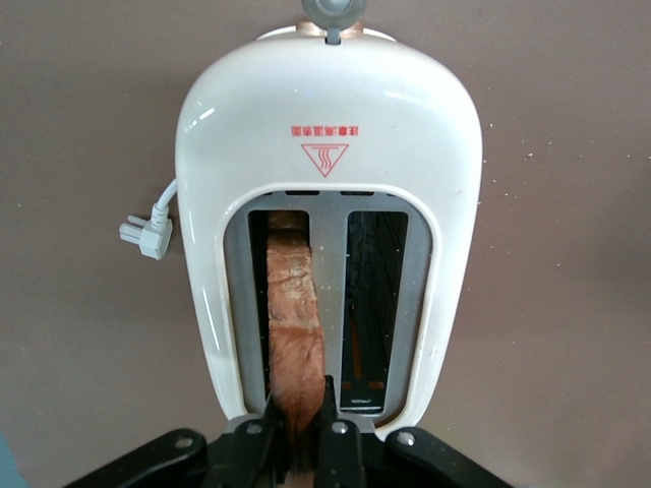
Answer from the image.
depth from camera for the surface at (458, 409)
Answer in centimeters. Roughly is fine.
about 47 cm
depth from camera for the surface at (368, 404)
Answer in centimeters. Roughly is fine.
about 23 cm
depth from camera for the surface at (345, 435)
Answer in centimeters. Roughly is fine.
about 11 cm
depth from camera for the surface at (336, 165)
Answer in centimeters. Roughly is fine.
about 15 cm
depth from camera for the surface at (452, 161)
Answer in centimeters. Roughly is fine.
about 15 cm
depth from camera for the surface at (580, 159)
Answer in centimeters. Roughly is fine.
about 32 cm
Find the depth of the surface at (604, 310). Answer in centimeters. Roughly is fine.
about 40 cm
What's the 3D distance the surface at (458, 409) to the surface at (345, 435), in centimeters? Roughly is fine.
about 41 cm
